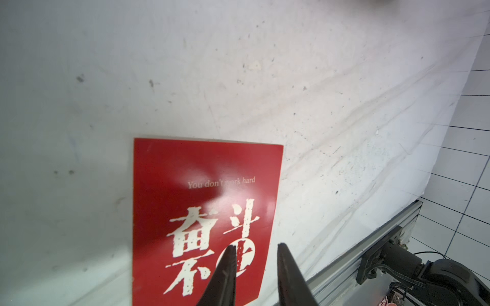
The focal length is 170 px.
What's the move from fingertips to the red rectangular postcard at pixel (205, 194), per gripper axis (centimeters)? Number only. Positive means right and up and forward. (-3.1, +1.7, +2.4)
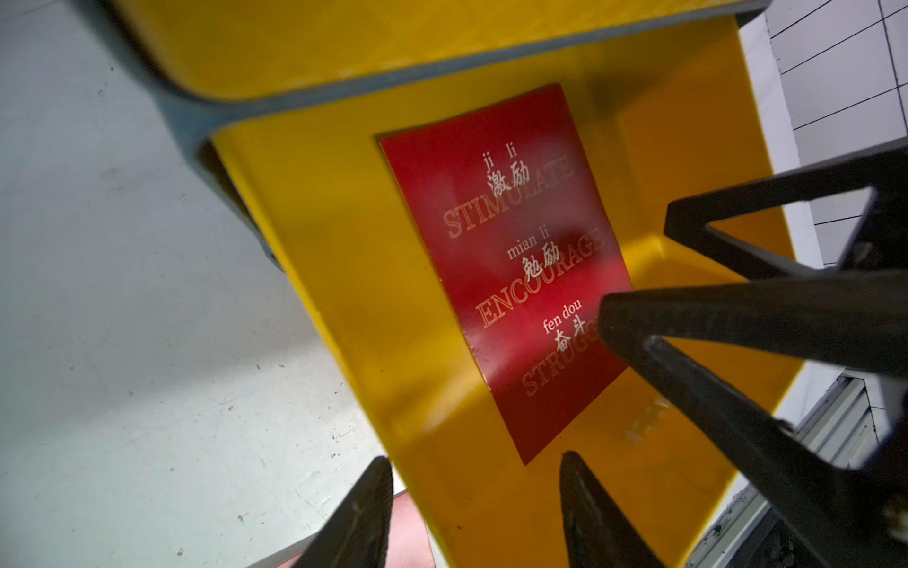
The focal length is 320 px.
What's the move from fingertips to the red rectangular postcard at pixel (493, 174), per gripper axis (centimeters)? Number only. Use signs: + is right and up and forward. (+1.1, +6.6, +8.3)
